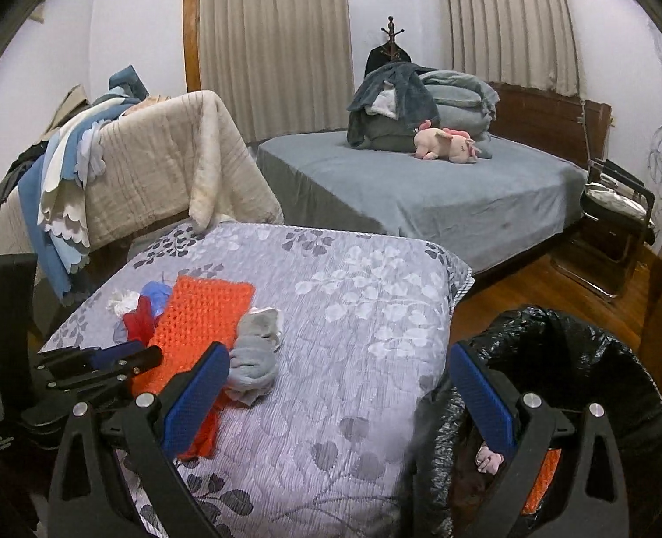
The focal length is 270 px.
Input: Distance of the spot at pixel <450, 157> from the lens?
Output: 1.040m
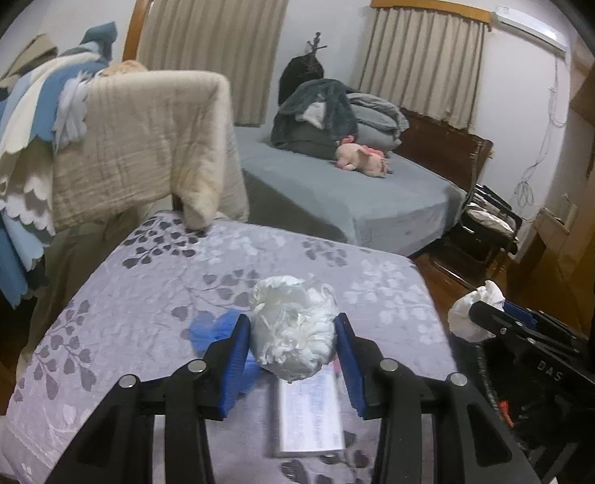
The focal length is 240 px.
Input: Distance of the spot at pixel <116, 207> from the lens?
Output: 0.372m
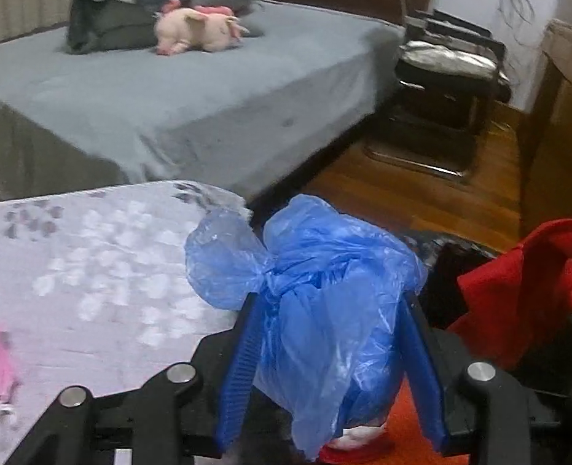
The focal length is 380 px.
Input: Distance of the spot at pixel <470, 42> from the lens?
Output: 1.120m
